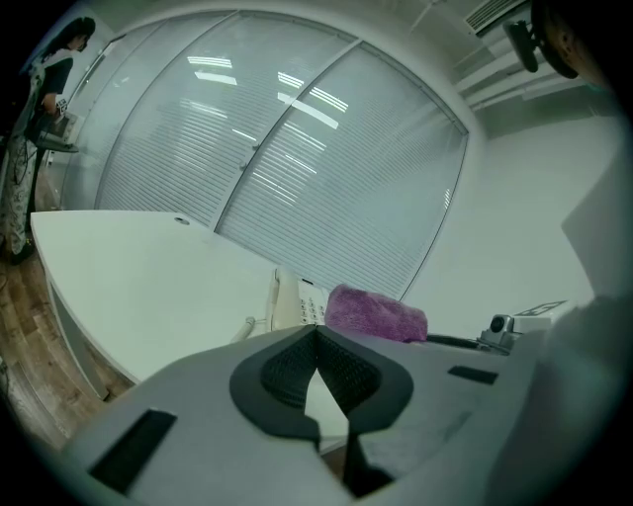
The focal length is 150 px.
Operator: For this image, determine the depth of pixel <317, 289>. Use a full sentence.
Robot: Relative to the camera, pixel <317, 289> sits at a depth of 17.7 inches.
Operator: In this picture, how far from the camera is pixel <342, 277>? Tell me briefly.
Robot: The camera's distance to pixel <342, 277> comes out to 30.4 inches.
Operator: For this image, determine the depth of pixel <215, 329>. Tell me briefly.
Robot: Pixel <215, 329> lies at roughly 7.7 inches from the camera.
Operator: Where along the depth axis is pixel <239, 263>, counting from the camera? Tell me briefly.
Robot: Pixel <239, 263> lies at roughly 19.0 inches from the camera.
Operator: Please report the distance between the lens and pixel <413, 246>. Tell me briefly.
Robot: The camera is separated from pixel <413, 246> by 31.6 inches.
